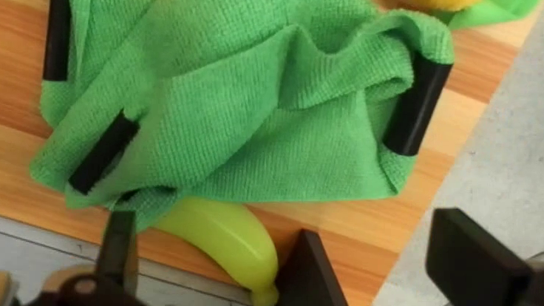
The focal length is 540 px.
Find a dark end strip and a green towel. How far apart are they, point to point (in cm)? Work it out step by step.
Dark end strip: at (58, 21), depth ≈ 24.5 cm
Green towel: at (251, 63), depth ≈ 25.0 cm
Offset in the image plane ≈ 9.0 cm
Depth offset = 25.0 - 24.5 = 0.5 cm
Straight-line distance = sqrt(offset in the image plane^2 + depth offset^2) = sqrt(9.0^2 + 0.5^2) = 9.0 cm
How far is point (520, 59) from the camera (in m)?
0.799
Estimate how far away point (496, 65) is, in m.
0.277
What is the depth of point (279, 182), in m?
0.277
